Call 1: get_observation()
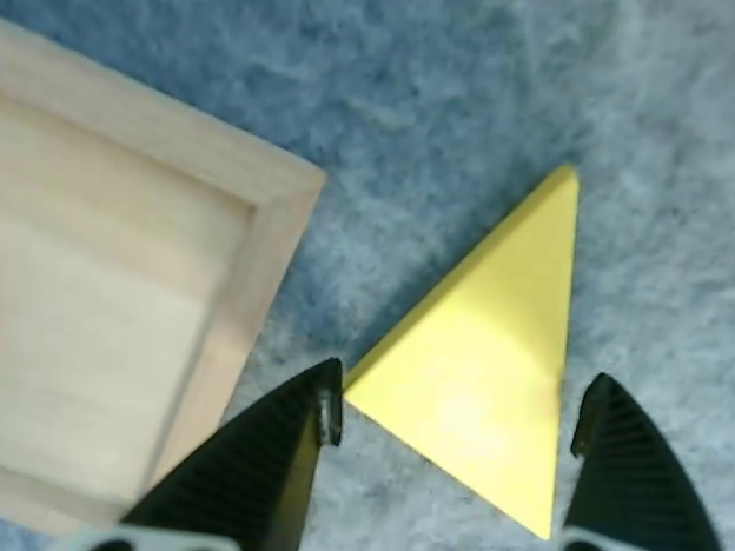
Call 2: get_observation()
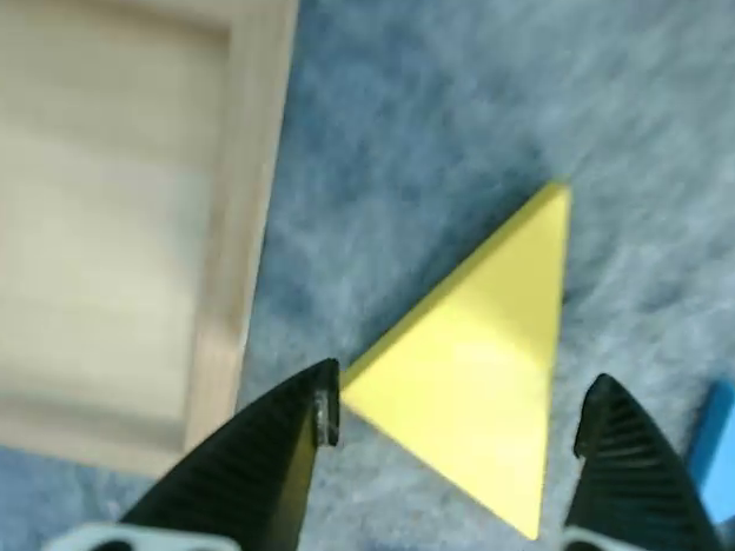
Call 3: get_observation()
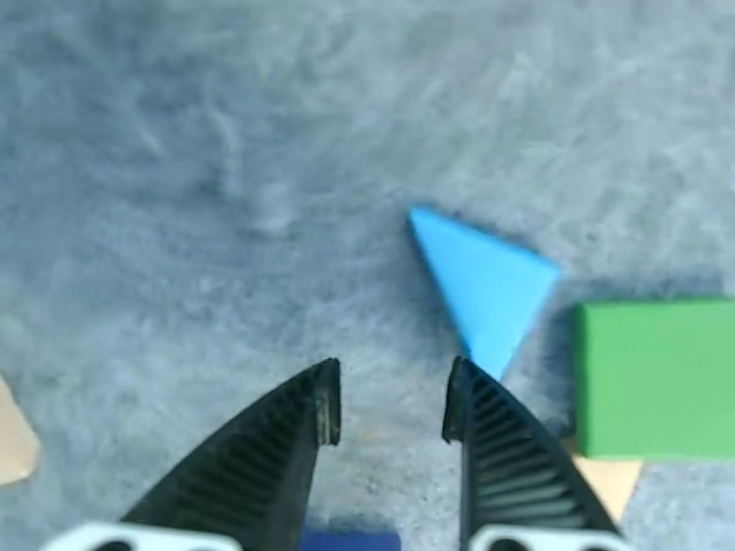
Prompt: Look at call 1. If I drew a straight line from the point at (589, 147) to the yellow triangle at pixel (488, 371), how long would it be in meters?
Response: Around 0.049 meters, point to point.

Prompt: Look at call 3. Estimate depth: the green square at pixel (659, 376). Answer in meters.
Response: 0.114 meters from the camera.

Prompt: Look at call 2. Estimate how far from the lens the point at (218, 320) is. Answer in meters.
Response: Estimated at 0.120 meters.

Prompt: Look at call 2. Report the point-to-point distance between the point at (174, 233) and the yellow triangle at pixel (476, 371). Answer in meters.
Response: About 0.073 meters, straight-line.

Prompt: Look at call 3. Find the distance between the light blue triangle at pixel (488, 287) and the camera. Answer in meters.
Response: Maybe 0.113 meters.

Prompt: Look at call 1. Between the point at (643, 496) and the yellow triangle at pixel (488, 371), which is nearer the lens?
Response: Should be the point at (643, 496).

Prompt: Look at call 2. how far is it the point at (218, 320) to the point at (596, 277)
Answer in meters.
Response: Somewhere around 0.085 meters.

